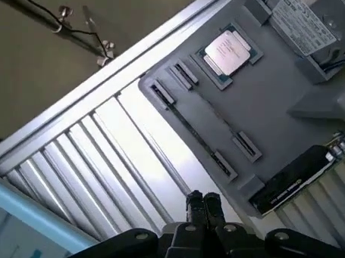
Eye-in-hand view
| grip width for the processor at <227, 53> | 4.8 cm. |
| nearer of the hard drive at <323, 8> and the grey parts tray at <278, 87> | The hard drive. |
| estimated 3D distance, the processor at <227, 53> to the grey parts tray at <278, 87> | 7.3 cm. |
